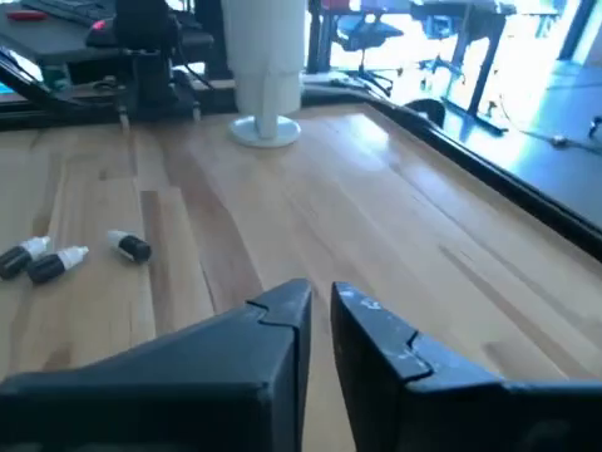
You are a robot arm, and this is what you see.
If you measured from the camera, would the surface at (x=200, y=219) or the surface at (x=201, y=393) be closer? -> The surface at (x=201, y=393).
For my depth test, please say which of the surface at (x=123, y=207) and the surface at (x=50, y=250) is the farther object. -> The surface at (x=123, y=207).
What is the distance between the surface at (x=123, y=207) and the surface at (x=201, y=393), measured point to point? -> 429 mm.
closest to cam between the surface at (x=459, y=237) and the surface at (x=5, y=118)? -> The surface at (x=459, y=237).
The surface at (x=104, y=214) — depth? -> 412 mm.
